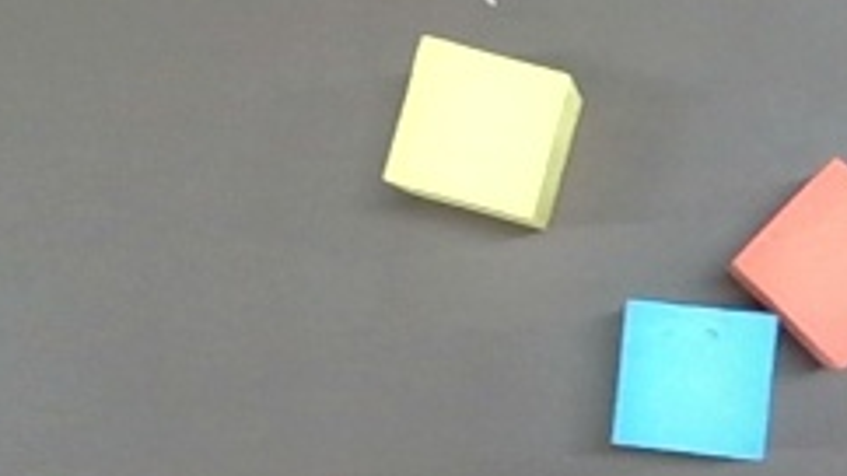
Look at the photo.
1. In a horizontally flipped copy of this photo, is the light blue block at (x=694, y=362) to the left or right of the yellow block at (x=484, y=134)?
left
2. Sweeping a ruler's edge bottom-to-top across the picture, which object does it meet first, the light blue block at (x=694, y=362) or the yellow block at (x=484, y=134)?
the light blue block
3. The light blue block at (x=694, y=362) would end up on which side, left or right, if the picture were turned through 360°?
right
